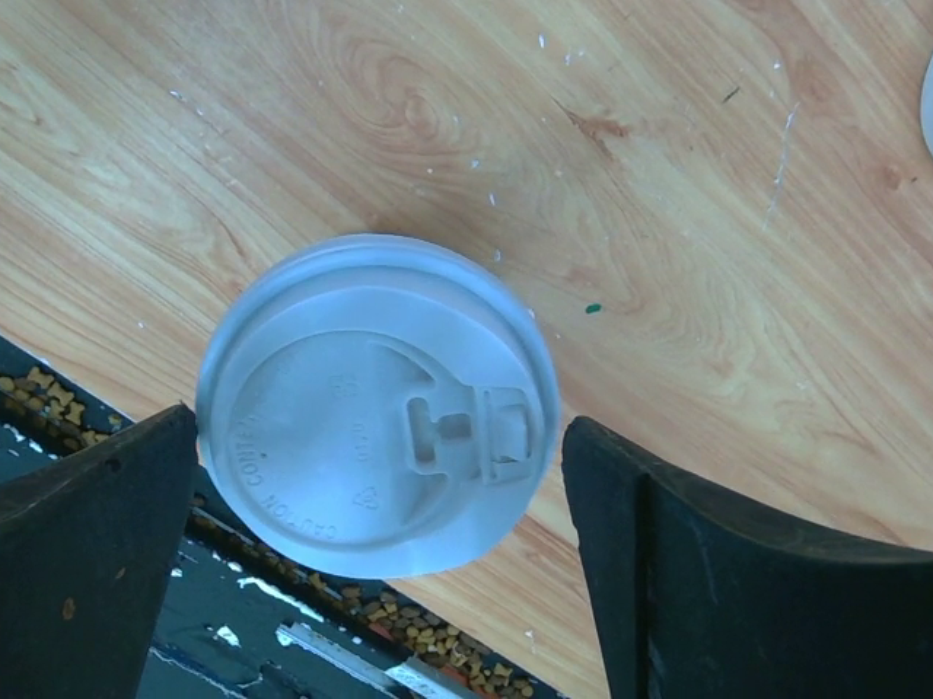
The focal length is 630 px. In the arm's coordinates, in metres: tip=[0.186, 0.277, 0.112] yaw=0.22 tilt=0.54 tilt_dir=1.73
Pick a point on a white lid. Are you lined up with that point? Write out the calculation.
White lid: pixel (375, 401)
Spot straight below the gripper: (378, 421)
Offset right in the picture ≈ 0.000 m
Offset up in the picture ≈ 0.008 m
Picture right, in the arm's axes = (cos(yaw), sin(yaw)) = (cos(0.22), sin(0.22)) = (0.976, 0.218)
Picture up, in the arm's axes = (-sin(yaw), cos(yaw)) = (-0.218, 0.976)
Move = offset right × picture right + offset up × picture up = 0.000 × (0.976, 0.218) + 0.008 × (-0.218, 0.976) = (-0.002, 0.008) m
New position = tip + move = (0.186, 0.277) + (-0.002, 0.008) = (0.184, 0.285) m
Distance to move = √((-0.002)² + 0.008²) = 0.008 m
Lined up (within 0.02 m)? 0.008 < 0.02, so yes
